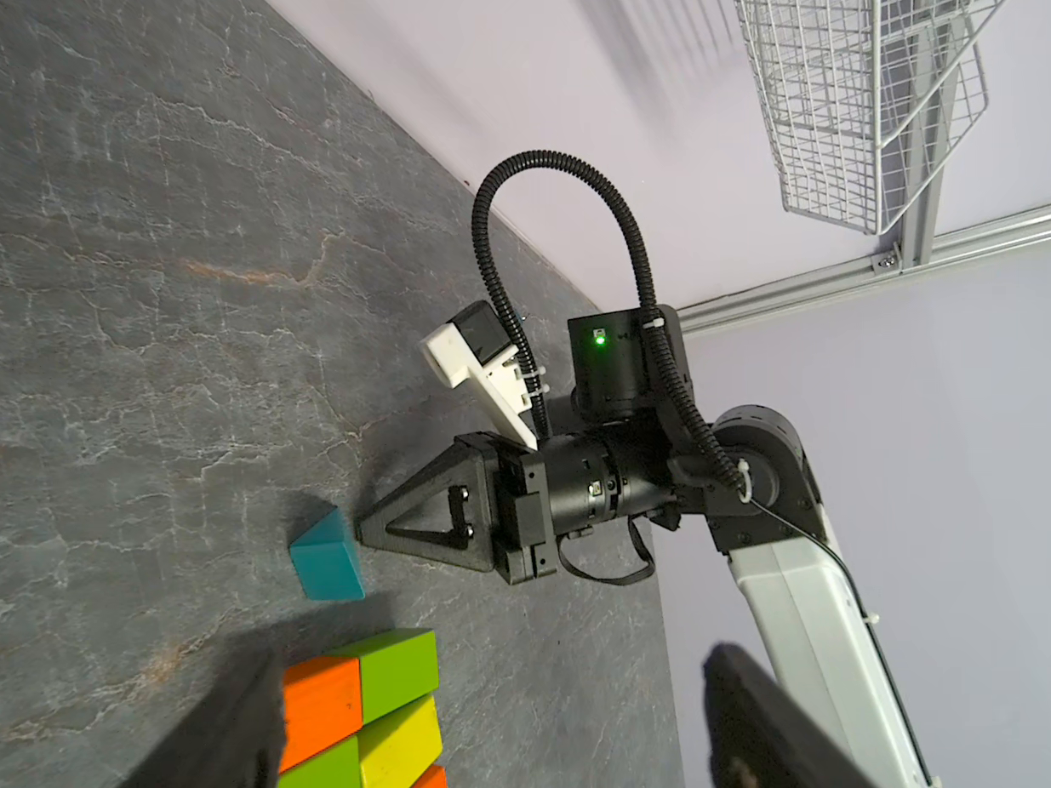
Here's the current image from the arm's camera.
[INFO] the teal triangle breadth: 3.3 centimeters
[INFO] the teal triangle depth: 29.2 centimeters
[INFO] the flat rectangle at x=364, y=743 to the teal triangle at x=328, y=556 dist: 8.3 centimeters
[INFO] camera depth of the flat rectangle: 27.4 centimeters
